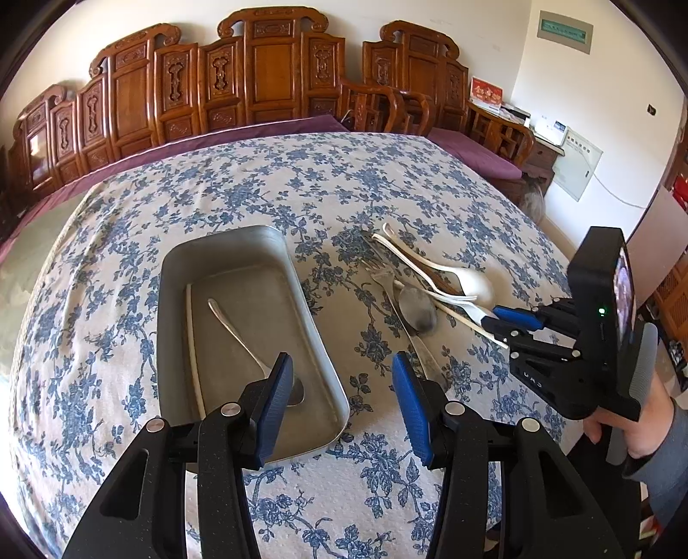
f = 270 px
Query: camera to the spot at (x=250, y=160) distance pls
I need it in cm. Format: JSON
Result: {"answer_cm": 46.7}
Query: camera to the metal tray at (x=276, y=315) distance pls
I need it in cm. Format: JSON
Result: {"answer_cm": 24.6}
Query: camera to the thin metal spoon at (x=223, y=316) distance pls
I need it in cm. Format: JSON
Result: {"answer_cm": 23.9}
